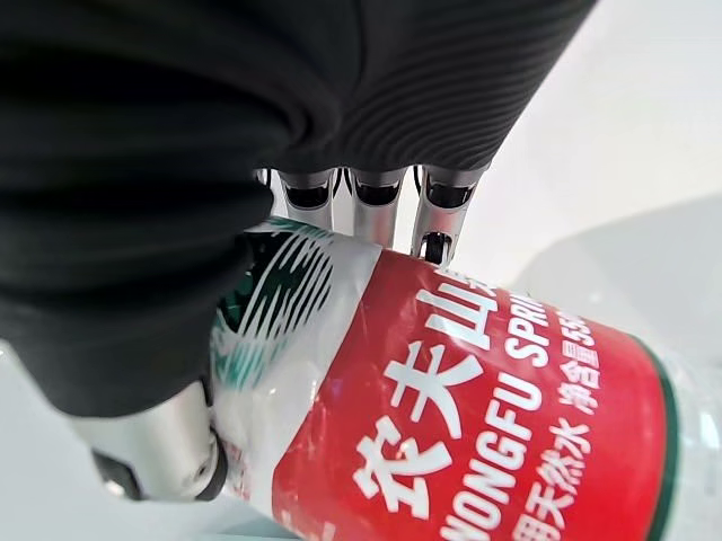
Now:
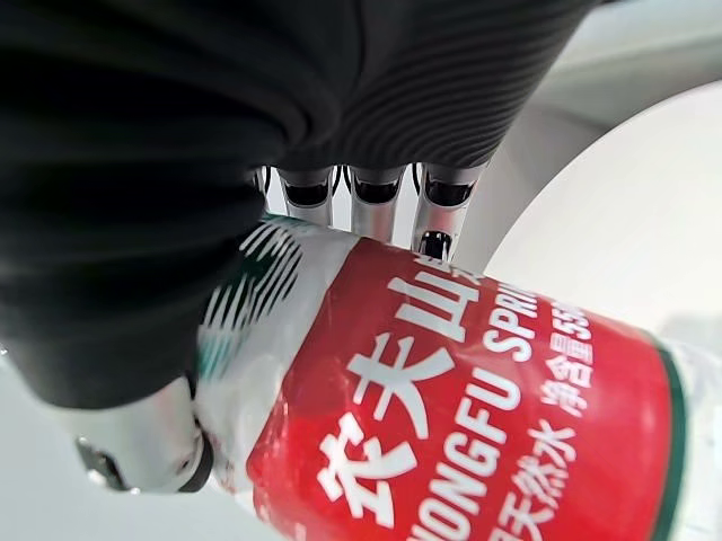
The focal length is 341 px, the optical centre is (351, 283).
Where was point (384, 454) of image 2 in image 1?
moved
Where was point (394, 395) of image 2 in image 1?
moved
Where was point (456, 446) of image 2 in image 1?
moved
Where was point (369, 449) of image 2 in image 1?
moved
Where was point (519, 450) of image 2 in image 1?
moved
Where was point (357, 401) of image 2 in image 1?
moved
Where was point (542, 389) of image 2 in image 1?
moved
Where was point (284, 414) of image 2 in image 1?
moved
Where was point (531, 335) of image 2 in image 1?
moved
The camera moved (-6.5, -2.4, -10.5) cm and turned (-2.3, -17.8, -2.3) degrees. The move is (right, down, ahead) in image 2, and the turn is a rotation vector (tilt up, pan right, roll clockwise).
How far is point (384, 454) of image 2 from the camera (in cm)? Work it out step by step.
Same point in image 1: it moved, so can't triangulate
Estimated depth ≈ 6.9 cm
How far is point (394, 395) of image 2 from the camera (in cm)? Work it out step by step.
Same point in image 1: it moved, so can't triangulate
Estimated depth ≈ 7.3 cm
